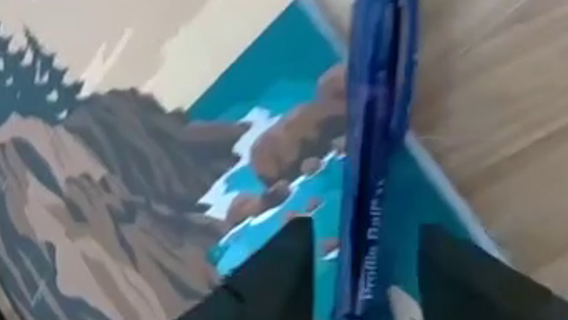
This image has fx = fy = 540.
the picture card located at (79, 150) left/right from fingers: 9 centimeters left
forward gap from the fingertips along the gripper's axis to the picture card located at (79, 150): 8 centimeters
vertical error from the gripper axis to the blue pen located at (372, 135), wrist view: 2 centimeters up
